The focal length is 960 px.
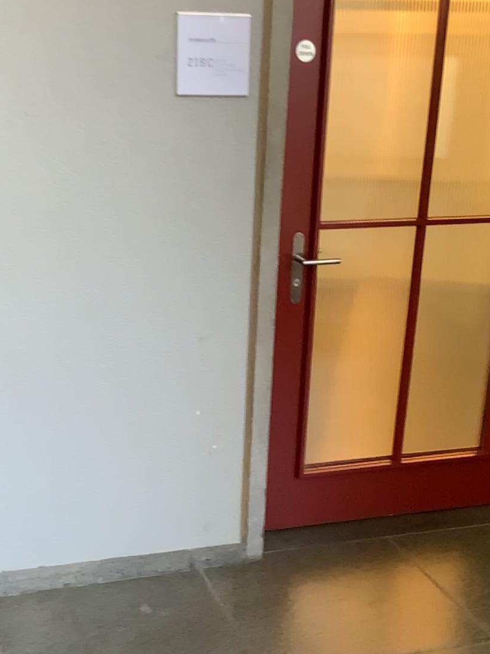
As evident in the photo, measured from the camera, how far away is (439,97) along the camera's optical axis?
10.4 ft

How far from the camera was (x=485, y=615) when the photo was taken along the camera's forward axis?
2911 millimetres

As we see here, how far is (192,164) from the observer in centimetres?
281

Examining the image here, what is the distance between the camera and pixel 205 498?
3114 mm

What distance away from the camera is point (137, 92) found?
2.70 metres

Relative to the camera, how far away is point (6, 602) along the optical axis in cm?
286

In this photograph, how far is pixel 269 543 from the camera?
331 centimetres

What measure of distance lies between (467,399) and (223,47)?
160 centimetres

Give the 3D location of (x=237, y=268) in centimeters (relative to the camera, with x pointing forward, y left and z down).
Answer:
(294, 2, -18)

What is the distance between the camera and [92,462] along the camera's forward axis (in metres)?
2.94

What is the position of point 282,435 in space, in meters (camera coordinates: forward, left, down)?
(3.32, -0.13, 0.38)

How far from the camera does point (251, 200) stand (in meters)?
2.97

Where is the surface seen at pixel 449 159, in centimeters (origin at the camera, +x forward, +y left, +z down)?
(327, -68, -55)

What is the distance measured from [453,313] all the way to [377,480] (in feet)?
2.18

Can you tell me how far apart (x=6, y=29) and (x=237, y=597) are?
1.78 m
